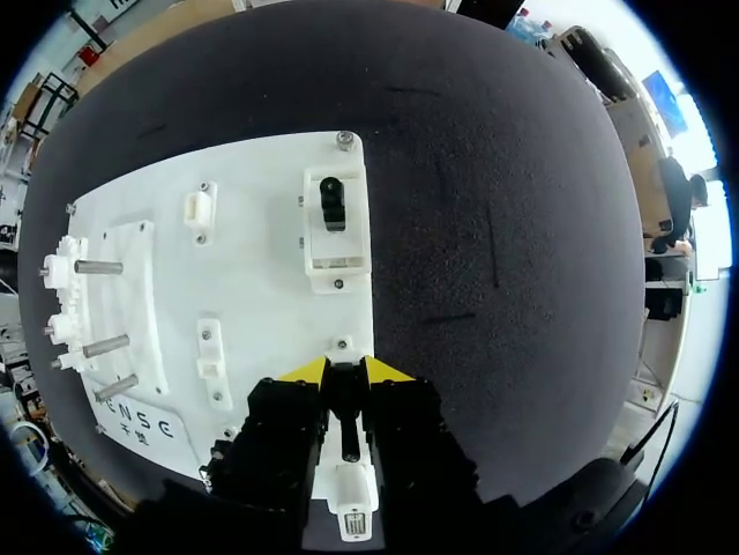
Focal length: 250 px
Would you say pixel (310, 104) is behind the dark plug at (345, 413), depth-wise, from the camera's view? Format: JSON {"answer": true}
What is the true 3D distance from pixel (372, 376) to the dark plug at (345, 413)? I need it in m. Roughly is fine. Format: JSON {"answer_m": 0.02}
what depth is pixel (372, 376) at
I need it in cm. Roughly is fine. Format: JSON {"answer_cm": 9}
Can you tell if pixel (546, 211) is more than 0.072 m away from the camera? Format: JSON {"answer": true}
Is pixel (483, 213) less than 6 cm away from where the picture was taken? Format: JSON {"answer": false}
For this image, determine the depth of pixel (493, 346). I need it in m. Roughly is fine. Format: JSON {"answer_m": 0.14}
